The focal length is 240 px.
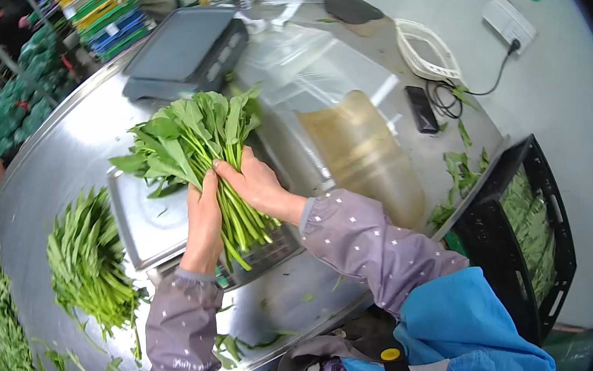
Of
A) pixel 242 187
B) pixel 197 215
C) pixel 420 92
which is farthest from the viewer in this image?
pixel 420 92

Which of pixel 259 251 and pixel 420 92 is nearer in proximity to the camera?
pixel 259 251

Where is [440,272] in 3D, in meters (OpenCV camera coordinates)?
(0.160, 0.089, 0.214)

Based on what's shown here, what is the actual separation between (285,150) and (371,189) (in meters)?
0.23

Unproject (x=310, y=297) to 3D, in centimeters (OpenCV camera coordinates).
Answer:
(3.5, 23.7, 47.3)

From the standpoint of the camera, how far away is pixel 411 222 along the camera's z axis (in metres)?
0.54

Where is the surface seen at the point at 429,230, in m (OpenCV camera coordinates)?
(0.350, 0.111, 0.547)

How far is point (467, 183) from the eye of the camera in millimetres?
598

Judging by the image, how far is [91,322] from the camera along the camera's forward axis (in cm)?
37.6

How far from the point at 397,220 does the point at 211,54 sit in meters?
0.63

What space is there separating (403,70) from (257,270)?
75.9 cm

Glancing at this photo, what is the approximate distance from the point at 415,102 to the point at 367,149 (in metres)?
0.28

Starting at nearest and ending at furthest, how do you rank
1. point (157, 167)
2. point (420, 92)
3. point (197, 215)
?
point (197, 215)
point (157, 167)
point (420, 92)

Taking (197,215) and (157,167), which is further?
(157,167)

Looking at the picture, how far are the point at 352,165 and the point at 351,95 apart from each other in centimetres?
19.2

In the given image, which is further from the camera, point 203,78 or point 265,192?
point 203,78

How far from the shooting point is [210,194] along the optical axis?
295mm

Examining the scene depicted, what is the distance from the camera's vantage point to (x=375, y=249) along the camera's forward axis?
256 millimetres

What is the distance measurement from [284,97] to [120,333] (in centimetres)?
76.3

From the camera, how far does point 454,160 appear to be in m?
0.61

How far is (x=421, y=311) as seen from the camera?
195 mm

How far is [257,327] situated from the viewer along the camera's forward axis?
446mm

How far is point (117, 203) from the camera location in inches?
15.20
